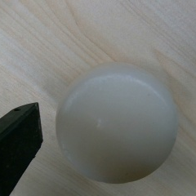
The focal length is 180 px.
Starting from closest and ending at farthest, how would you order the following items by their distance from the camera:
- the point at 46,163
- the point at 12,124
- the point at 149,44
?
the point at 12,124 → the point at 149,44 → the point at 46,163

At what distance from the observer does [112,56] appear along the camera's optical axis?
0.115 metres

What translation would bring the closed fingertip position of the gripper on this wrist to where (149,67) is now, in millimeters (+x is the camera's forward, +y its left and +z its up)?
(4, -17, 27)

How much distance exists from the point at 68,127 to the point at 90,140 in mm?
13

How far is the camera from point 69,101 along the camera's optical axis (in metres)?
0.093

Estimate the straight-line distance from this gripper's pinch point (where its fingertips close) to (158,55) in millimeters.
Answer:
41

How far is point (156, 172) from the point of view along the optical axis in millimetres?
133

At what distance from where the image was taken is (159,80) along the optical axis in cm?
11.7

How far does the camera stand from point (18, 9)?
0.111 meters

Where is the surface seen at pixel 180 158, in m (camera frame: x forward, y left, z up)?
(0.129, -0.063, -0.046)

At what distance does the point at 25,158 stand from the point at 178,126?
10.0 cm

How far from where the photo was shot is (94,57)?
11.6 cm

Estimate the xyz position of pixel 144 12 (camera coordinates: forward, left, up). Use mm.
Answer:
(108, -29, 53)

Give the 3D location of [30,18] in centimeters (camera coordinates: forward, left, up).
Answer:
(11.2, 4.1, 4.9)

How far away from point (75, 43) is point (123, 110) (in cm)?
5.5

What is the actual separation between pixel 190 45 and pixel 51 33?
0.090 metres

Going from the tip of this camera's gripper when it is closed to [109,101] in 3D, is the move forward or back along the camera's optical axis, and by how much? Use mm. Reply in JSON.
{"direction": "back", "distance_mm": 22}

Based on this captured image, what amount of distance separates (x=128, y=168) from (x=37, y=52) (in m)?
0.090

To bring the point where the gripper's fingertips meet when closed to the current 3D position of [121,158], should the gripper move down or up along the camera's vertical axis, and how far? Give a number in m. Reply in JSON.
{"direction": "down", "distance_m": 0.026}

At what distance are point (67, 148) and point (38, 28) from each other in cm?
7.5

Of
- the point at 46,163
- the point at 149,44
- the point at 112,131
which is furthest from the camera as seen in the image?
the point at 46,163

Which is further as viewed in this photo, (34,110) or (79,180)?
(79,180)

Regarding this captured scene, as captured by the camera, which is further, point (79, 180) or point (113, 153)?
point (79, 180)

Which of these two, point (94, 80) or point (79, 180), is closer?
point (94, 80)

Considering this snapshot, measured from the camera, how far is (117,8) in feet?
0.356

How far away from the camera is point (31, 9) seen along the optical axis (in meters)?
0.111

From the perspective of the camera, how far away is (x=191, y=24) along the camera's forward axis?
0.109m
